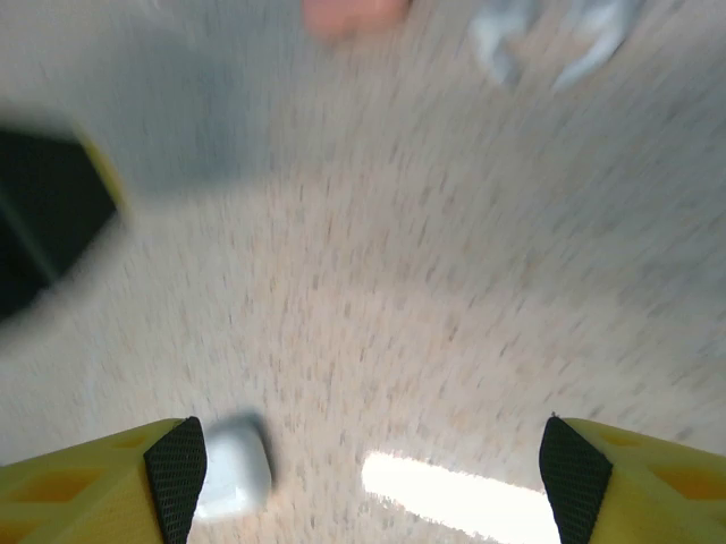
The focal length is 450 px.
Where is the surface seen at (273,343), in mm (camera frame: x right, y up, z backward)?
(-49, -36, -239)

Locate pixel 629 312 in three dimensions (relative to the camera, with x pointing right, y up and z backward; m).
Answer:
(0.091, -0.012, -0.151)

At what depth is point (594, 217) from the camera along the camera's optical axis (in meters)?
0.158

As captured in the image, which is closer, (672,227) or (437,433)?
(672,227)

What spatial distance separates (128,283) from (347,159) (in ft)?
0.660

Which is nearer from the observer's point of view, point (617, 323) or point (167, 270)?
point (617, 323)

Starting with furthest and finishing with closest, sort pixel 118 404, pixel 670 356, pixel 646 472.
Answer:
pixel 118 404, pixel 670 356, pixel 646 472

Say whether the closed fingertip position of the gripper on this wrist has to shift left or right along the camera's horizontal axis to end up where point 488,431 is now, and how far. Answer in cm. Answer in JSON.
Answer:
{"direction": "right", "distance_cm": 4.8}

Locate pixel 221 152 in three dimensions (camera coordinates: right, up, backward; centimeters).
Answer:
(-8.7, 7.6, -27.0)

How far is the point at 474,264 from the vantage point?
182mm

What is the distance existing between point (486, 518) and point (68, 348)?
0.351 meters

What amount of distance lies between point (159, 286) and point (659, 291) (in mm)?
282

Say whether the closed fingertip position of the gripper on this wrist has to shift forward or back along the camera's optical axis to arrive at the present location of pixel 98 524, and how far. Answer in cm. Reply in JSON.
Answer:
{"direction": "back", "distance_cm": 3.3}

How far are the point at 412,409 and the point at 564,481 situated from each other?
0.113 meters

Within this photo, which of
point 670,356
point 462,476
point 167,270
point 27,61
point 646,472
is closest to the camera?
point 646,472

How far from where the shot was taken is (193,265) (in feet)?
0.919

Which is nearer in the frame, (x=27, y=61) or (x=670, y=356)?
(x=670, y=356)

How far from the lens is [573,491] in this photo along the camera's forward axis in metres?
0.080

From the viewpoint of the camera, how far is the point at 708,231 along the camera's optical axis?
140 mm

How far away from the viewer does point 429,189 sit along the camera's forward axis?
19.4 centimetres

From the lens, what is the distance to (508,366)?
17.2cm

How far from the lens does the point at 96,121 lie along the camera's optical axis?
0.357 meters

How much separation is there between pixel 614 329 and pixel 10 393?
20.06 inches

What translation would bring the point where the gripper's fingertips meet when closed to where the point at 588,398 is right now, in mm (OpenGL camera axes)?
(78, -9, -64)

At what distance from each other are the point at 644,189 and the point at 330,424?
0.165 metres

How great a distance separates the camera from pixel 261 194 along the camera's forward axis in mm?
250

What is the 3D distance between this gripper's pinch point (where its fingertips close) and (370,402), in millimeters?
115
